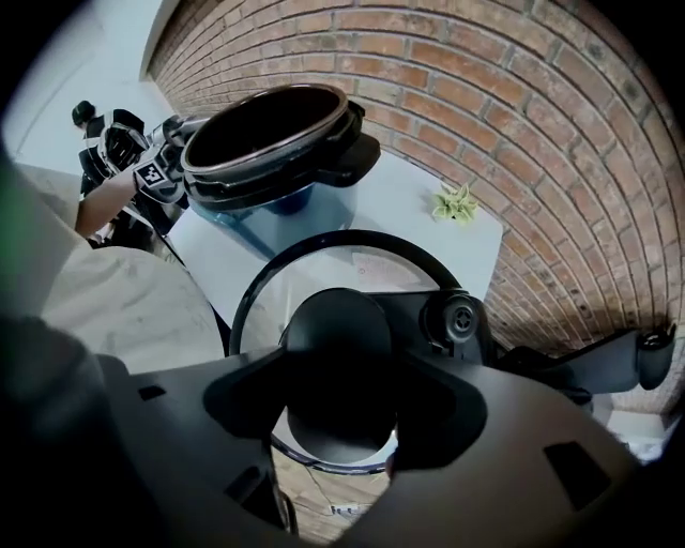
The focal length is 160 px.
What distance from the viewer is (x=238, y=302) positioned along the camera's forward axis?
30.0 cm

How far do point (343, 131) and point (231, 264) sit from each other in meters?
0.339

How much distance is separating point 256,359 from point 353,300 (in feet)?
0.214

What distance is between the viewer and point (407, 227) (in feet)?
1.090

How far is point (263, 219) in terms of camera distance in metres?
0.169

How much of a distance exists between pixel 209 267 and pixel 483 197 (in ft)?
2.323

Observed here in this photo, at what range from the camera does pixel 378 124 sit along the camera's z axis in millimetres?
346

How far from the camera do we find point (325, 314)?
0.095m

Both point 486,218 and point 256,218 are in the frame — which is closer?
point 256,218

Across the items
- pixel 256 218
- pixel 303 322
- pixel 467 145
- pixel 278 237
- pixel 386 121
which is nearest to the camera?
pixel 303 322

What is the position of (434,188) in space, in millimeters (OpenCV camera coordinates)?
(234, -205, 360)

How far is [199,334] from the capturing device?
0.270 metres

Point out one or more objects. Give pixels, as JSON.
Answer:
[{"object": "cooker", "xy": [268, 134]}]

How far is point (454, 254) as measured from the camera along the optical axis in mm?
312

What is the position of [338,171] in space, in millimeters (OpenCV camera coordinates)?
(-3, -84, 129)

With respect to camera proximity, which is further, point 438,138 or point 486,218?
point 486,218

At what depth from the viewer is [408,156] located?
1.246ft

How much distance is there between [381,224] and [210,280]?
1.340 ft
